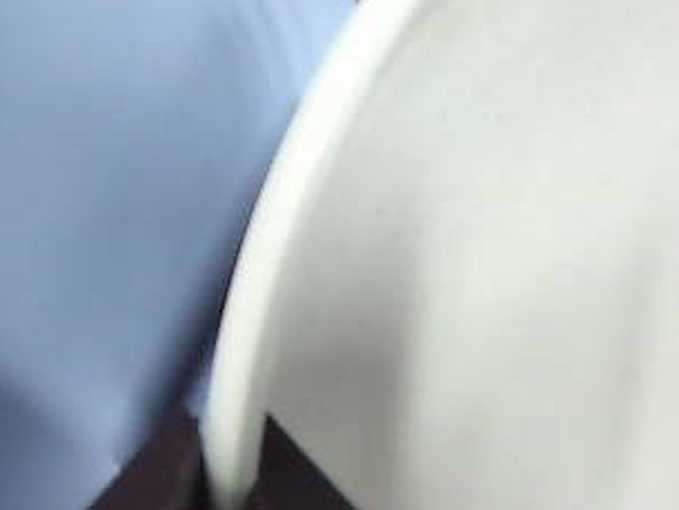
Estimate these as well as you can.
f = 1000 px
| distance from pixel (x=355, y=370) to pixel (x=38, y=473) (centimeters) | 16.9 |
| pixel (x=555, y=499) observed depth (centimeters) | 17.1 |
| pixel (x=38, y=473) distance from viewpoint (centimeters) | 27.7 |
| pixel (x=230, y=172) z distance from camera (centimeters) | 28.8 |
| lens-to-pixel (x=136, y=473) distance (centimeters) | 10.5 |
| pixel (x=355, y=370) depth value (centimeters) | 13.9 |
